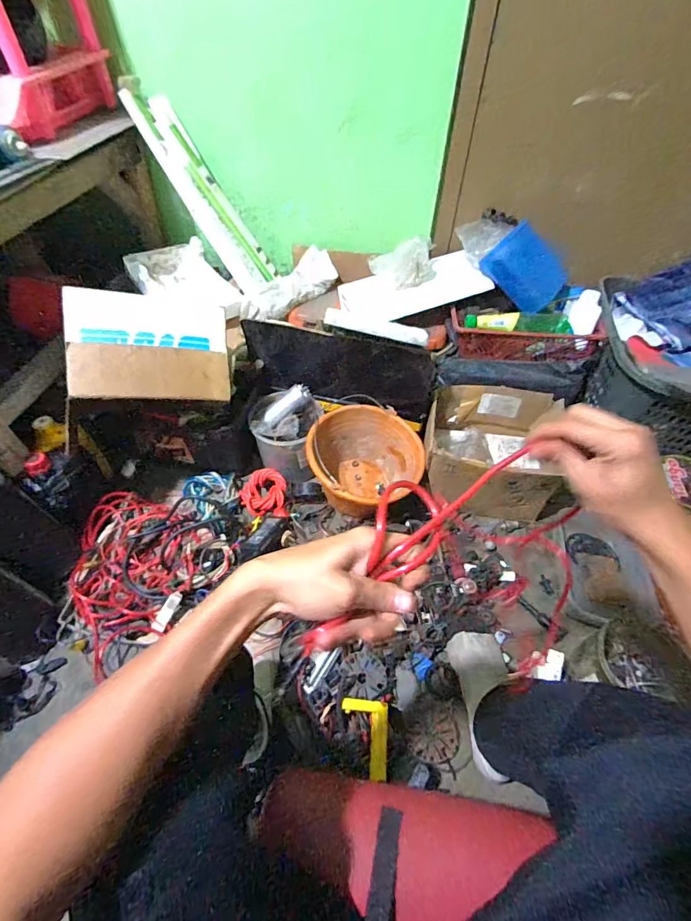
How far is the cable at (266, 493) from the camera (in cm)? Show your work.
Edge pixels: (238, 493), (286, 493)
Actual span: about 11.2 cm
Apparent span = 286 - 238 = 48 px
Focal length: about 420 px
Distance from the camera = focal length * actual span / apparent span = 420 * 11.2 / 48 = 98.0 cm
